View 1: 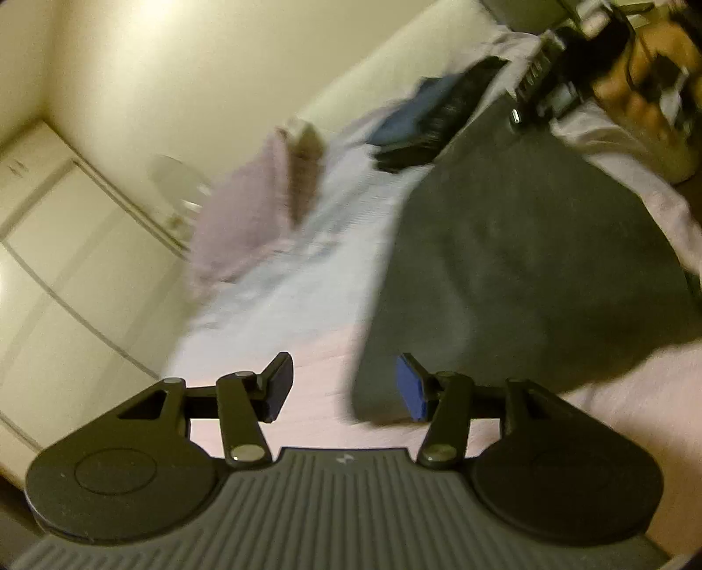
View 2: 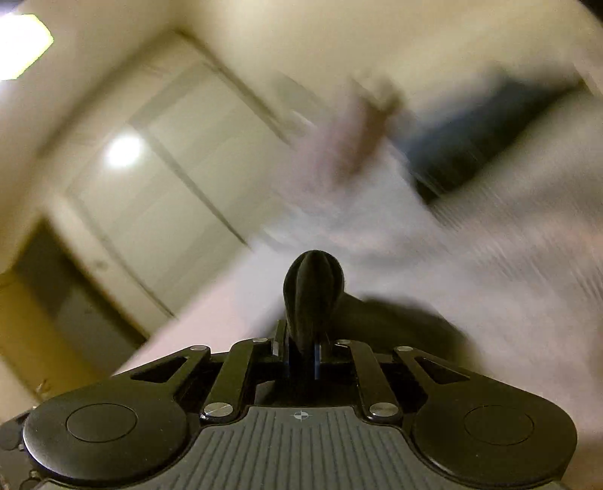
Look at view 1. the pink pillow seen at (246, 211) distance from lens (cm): 94
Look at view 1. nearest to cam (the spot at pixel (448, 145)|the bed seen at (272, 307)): spot at pixel (448, 145)
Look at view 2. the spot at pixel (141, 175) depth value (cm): 184
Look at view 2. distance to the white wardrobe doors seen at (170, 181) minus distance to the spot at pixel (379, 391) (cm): 183
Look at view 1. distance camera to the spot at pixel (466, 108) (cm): 48
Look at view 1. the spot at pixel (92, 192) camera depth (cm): 179
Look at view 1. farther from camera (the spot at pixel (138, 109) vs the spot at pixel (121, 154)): spot at pixel (121, 154)
